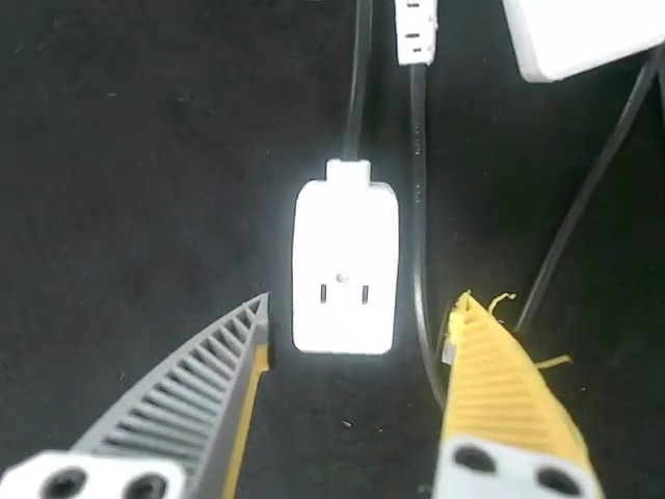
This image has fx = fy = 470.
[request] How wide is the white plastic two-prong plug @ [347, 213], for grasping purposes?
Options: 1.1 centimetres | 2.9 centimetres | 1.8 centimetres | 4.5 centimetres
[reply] 2.9 centimetres
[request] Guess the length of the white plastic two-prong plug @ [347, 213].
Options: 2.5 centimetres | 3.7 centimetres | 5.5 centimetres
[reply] 5.5 centimetres
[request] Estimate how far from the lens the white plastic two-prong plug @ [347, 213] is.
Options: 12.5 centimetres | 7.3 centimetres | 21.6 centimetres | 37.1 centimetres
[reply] 12.5 centimetres
